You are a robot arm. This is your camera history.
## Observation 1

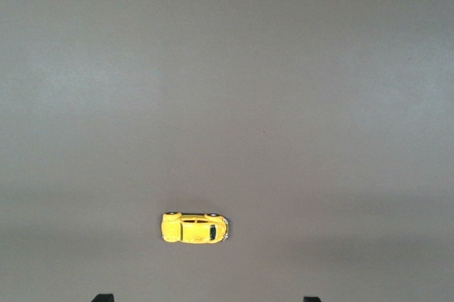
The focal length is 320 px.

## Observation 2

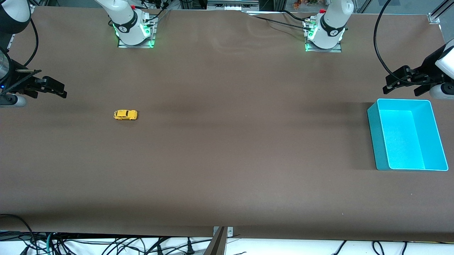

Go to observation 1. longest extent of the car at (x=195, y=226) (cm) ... 10.9
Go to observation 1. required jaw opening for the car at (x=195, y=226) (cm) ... 4.8
